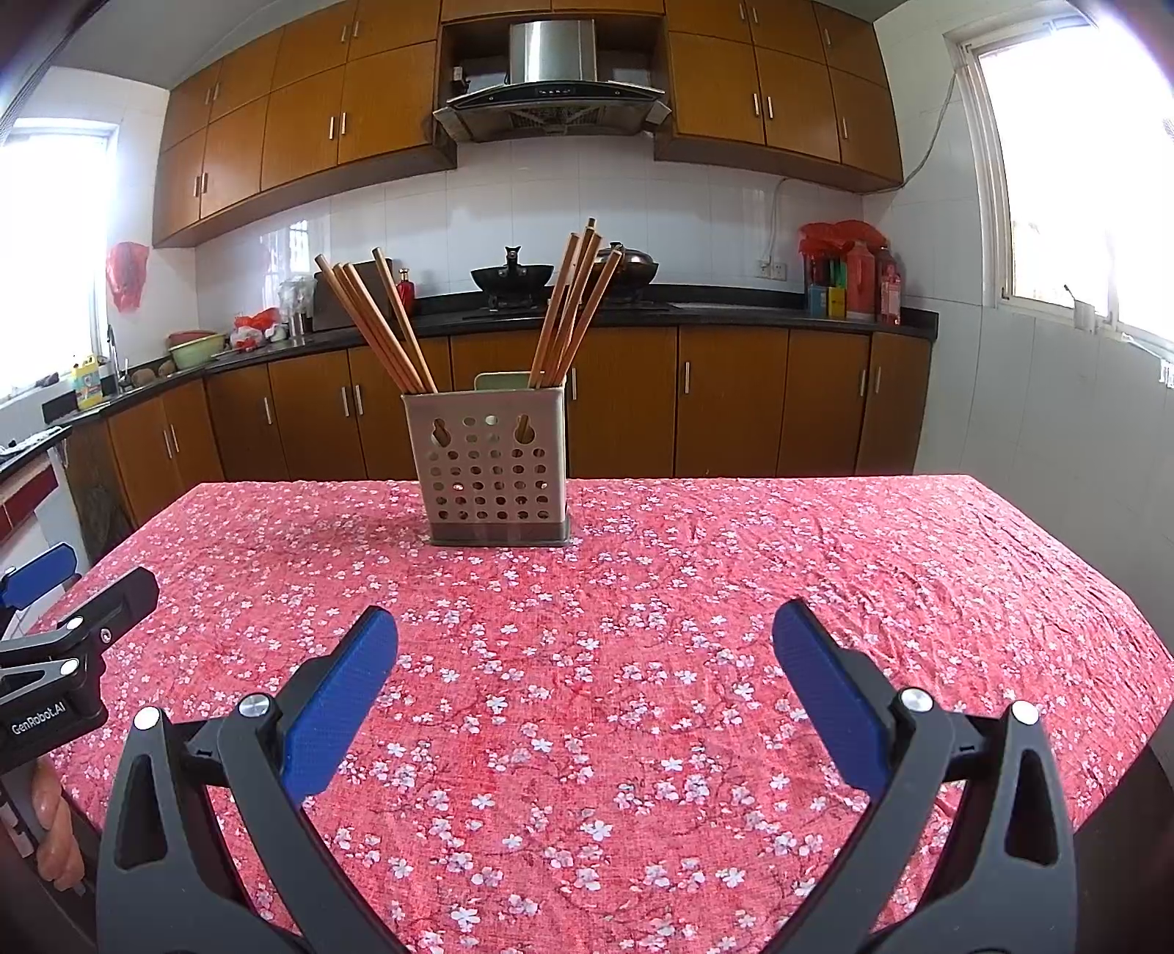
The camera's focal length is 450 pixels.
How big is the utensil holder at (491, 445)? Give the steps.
Physical span ≈ 15.5 cm
Edge pixels: (482, 374), (490, 545)
Apparent span = √((490 − 482)² + (545 − 374)²) = 171 px
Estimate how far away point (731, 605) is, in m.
0.318
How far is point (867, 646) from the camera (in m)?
0.257
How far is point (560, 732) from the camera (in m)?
0.220
